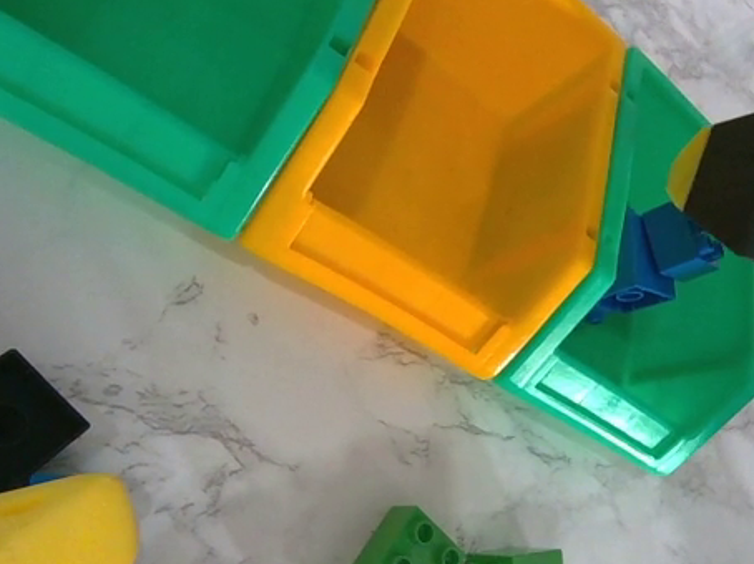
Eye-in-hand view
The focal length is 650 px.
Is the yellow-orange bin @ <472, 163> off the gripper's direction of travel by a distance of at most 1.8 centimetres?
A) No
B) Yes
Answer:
A
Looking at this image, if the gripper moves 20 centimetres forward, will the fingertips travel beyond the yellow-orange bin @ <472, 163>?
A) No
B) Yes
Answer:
A
